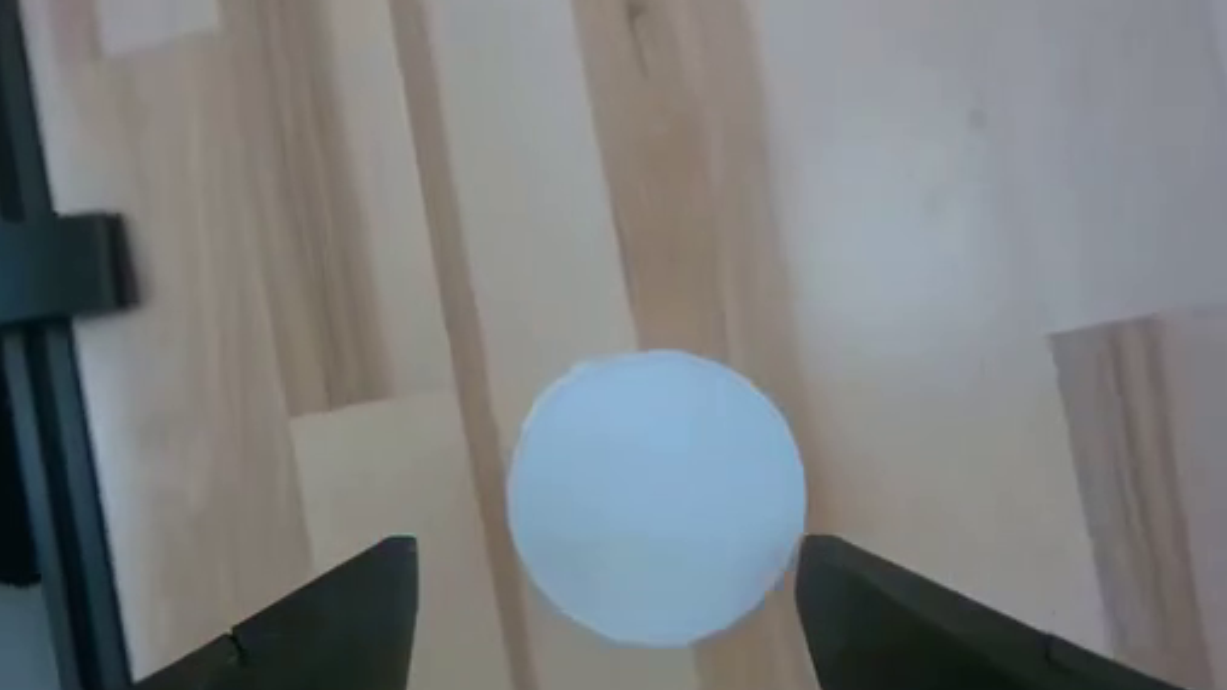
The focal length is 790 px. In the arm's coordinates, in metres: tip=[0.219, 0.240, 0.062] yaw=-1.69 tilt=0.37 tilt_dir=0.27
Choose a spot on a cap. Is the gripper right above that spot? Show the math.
Cap: at (657, 497)
Spot straight below the gripper: (612, 549)
Error right in the image ≈ 0.006 m
Error up in the image ≈ 0.008 m
Image right, in the arm's axes = (cos(yaw), sin(yaw)) = (cos(-1.69), sin(-1.69)) = (-0.119, -0.993)
Image up, in the arm's axes = (-sin(yaw), cos(yaw)) = (0.993, -0.119)
Move = error right × image right + error up × image up = 0.006 × (-0.119, -0.993) + 0.008 × (0.993, -0.119) = (0.007, -0.007) m
Target = tip + move = (0.219, 0.240) + (0.007, -0.007) = (0.226, 0.233) m
Distance to move = √(0.007² + (-0.007)²) = 0.010 m
Lined up (within 0.02 m)? 0.010 < 0.02, so yes
